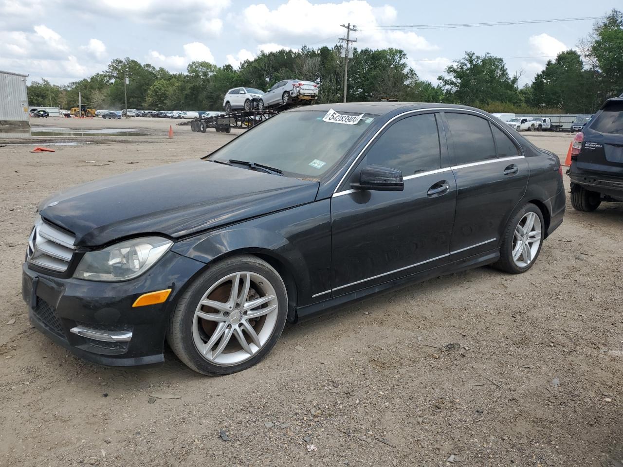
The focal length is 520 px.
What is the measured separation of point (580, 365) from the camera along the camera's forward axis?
3373 mm

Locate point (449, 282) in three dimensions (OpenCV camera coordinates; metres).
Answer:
(1.31, 0.46, 4.90)

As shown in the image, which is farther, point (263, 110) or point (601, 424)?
point (263, 110)

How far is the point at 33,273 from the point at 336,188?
6.34 ft

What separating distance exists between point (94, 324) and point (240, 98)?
3065 cm

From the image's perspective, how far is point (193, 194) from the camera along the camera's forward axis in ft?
10.7

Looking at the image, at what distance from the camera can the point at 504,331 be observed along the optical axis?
3.87 meters

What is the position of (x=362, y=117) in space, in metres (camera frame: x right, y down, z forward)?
(0.40, -0.89, 3.99)

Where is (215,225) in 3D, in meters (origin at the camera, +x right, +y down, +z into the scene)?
(-0.55, -0.04, 2.97)

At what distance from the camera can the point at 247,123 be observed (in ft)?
103

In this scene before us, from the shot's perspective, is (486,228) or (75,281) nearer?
(75,281)

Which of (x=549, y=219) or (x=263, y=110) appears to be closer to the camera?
(x=549, y=219)

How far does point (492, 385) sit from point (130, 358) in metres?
2.10

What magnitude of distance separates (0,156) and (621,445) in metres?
15.9

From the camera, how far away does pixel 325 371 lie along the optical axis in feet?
10.6

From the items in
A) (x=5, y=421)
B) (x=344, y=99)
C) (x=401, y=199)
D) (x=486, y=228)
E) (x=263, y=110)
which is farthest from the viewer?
(x=344, y=99)

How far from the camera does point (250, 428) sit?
264 cm

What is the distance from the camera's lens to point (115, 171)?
451 inches

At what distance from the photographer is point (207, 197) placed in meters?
3.21

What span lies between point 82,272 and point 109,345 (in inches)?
16.5

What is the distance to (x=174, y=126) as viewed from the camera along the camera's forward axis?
47.2 m

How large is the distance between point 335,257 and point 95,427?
5.65ft

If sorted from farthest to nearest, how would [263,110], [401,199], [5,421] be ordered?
[263,110] > [401,199] > [5,421]
